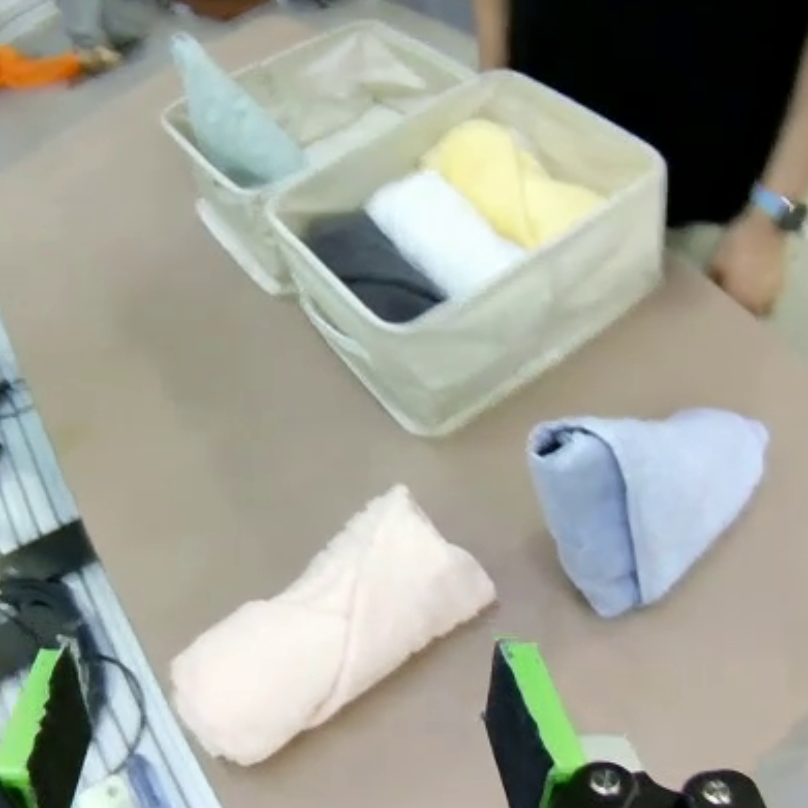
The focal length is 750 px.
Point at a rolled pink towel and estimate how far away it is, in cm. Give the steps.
Location: (331, 623)
Endpoints: (196, 737), (445, 542)
Size in the image = √((445 - 196)² + (737 - 542)²) = 316 px
True size ≈ 21.0 cm
Depth = focal length × true size / size in the image = 750 × 21.0 / 316 = 49.8 cm
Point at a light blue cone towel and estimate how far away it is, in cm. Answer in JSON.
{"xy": [645, 501], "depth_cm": 39.7}
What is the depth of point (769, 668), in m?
0.435
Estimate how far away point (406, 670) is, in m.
0.519
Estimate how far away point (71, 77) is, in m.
3.153
